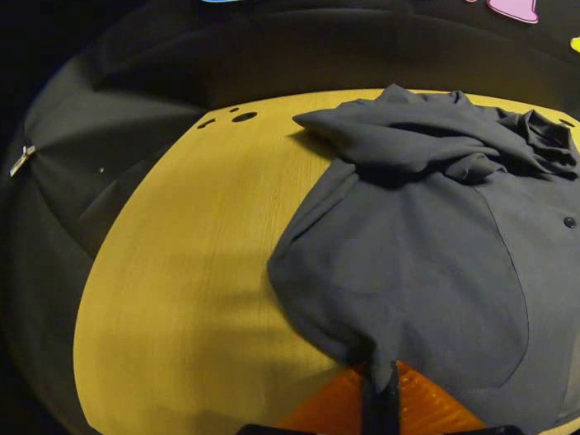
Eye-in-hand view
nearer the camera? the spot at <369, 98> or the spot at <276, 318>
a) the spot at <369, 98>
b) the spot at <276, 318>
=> b
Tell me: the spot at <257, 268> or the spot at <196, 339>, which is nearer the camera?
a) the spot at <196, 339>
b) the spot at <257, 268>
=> a
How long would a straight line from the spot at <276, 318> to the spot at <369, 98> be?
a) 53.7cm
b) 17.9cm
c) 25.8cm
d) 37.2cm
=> a
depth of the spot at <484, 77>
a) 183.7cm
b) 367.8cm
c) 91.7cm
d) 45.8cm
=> d
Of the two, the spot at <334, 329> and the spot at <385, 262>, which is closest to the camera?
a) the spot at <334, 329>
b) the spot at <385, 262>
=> a
